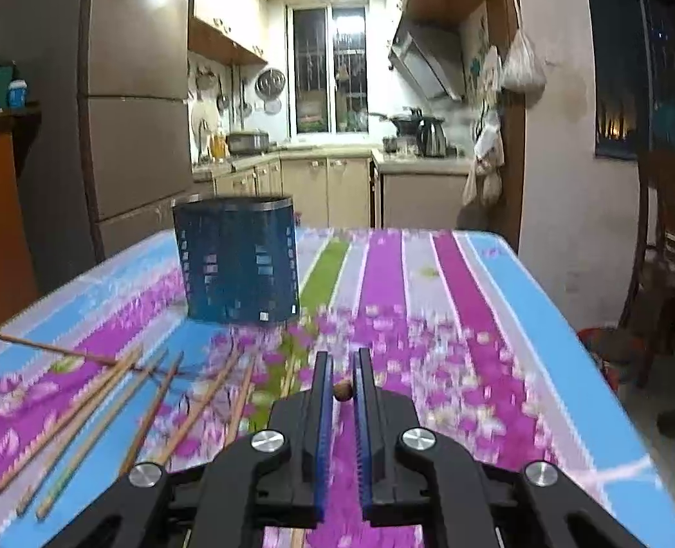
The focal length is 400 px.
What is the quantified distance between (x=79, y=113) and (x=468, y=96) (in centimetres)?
202.6

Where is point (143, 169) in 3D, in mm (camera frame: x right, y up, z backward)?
(-619, 332, -1122)

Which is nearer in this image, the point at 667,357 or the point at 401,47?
the point at 667,357

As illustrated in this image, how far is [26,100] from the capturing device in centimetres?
78.9

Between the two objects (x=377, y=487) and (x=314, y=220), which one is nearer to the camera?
(x=377, y=487)

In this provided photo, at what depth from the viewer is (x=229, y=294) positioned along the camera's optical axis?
17.42 inches

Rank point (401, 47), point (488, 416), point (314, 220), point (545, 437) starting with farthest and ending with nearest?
point (314, 220), point (401, 47), point (488, 416), point (545, 437)

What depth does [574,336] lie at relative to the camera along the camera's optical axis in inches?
15.33

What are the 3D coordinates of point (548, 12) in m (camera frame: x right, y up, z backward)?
(0.871, 1.083, -1.193)

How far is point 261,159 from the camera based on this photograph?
2724mm

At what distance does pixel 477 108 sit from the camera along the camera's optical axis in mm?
1957

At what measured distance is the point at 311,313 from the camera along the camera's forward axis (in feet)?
1.57

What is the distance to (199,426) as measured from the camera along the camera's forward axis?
0.960ft

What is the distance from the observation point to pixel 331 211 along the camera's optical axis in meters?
3.33

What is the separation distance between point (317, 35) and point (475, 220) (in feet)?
8.72

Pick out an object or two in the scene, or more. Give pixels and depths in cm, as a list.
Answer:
- counter (501,331): 41.7 cm
- loose chopsticks (83,416): 28.8 cm
- dark blue perforated holder (235,260): 42.4 cm
- thin stick (18,341): 40.1 cm

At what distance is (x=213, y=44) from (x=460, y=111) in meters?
1.76

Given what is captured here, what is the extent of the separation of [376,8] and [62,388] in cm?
388.9
